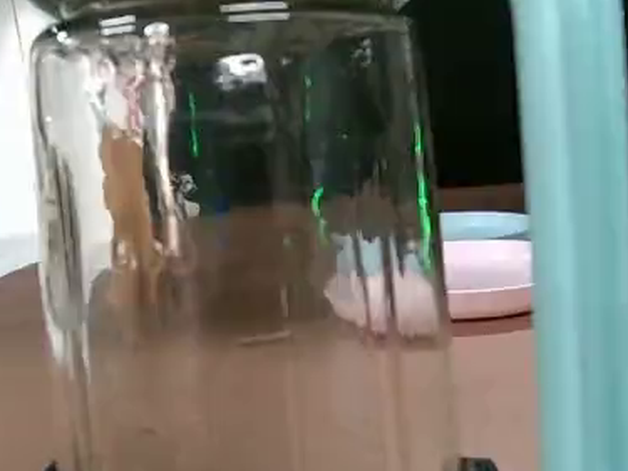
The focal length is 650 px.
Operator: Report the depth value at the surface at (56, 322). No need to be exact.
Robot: Approx. 4 in.
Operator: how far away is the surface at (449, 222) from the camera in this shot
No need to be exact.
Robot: Approx. 28 in.
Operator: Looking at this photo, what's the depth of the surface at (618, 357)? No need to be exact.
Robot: Approx. 3 in.
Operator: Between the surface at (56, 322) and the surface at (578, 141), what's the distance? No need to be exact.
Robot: Approx. 4 in.
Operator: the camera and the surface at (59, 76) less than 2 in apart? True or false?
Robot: False.
